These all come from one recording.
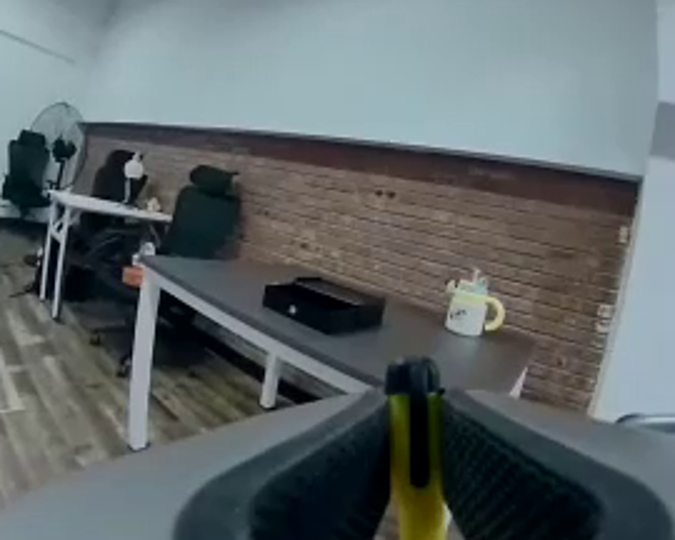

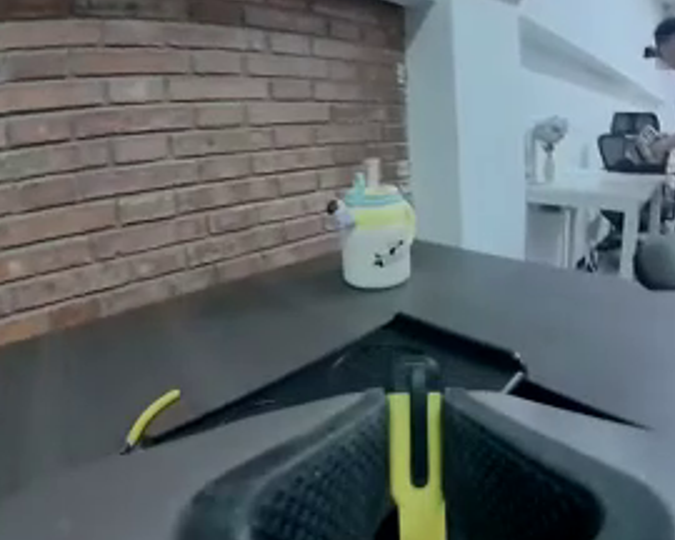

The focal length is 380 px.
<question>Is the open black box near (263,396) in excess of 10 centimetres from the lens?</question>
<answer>Yes.</answer>
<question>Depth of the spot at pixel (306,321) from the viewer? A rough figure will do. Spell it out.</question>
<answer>Fifty-five centimetres.</answer>
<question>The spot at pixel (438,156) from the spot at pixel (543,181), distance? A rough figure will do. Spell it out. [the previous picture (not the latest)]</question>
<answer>Forty-nine centimetres.</answer>
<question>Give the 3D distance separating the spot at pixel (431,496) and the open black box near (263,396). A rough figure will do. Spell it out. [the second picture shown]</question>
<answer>Nineteen centimetres.</answer>
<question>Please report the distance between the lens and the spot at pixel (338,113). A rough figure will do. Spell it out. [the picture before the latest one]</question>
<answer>One hundred seventy-seven centimetres.</answer>
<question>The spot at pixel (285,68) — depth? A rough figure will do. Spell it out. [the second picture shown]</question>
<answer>Eighty-four centimetres.</answer>
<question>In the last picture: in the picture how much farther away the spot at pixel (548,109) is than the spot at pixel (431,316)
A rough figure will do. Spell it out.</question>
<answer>One hundred fourteen centimetres.</answer>
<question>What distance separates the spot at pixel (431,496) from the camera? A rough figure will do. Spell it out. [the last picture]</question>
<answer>Eleven centimetres.</answer>
